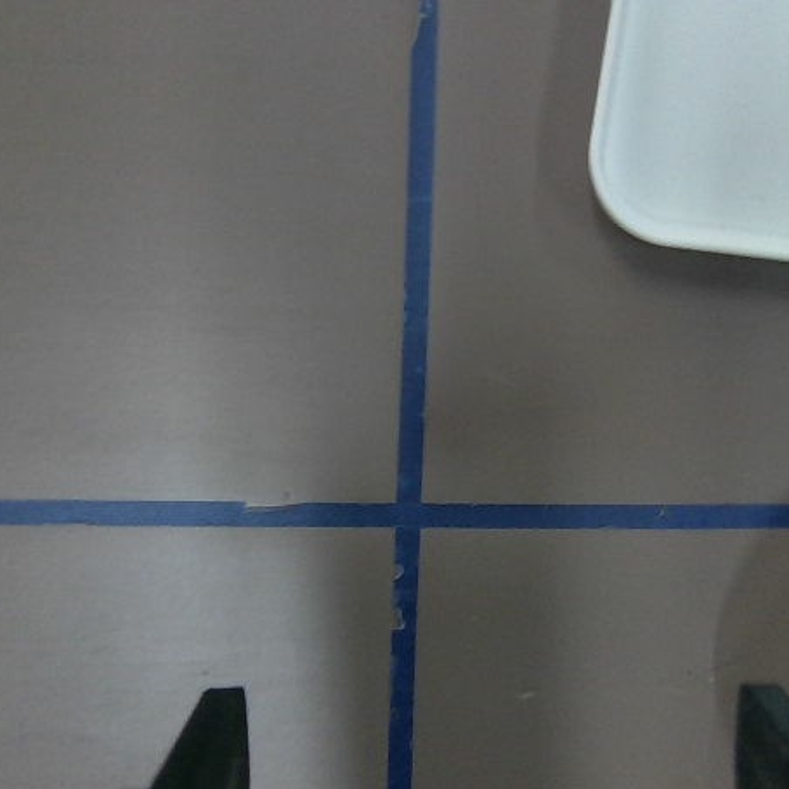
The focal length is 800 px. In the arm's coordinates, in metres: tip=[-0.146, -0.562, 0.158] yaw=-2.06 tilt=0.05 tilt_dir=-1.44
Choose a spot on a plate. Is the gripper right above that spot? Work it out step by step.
Plate: pixel (786, 130)
Spot straight below the gripper: (441, 530)
Offset right in the image ≈ 0.132 m
Offset up in the image ≈ 0.151 m
Image right, in the arm's axes = (cos(yaw), sin(yaw)) = (cos(-2.06), sin(-2.06)) = (-0.470, -0.883)
Image up, in the arm's axes = (-sin(yaw), cos(yaw)) = (0.883, -0.470)
Move = offset right * image right + offset up * image up = 0.132 * (-0.470, -0.883) + 0.151 * (0.883, -0.470) = (0.071, -0.188) m
Goal = tip + move = (-0.146, -0.562) + (0.071, -0.188) = (-0.075, -0.750) m
Length of the move = sqrt(0.071^2 + (-0.188)^2) = 0.201 m
Lined up (within 0.02 m)? 0.201 >= 0.02, so no
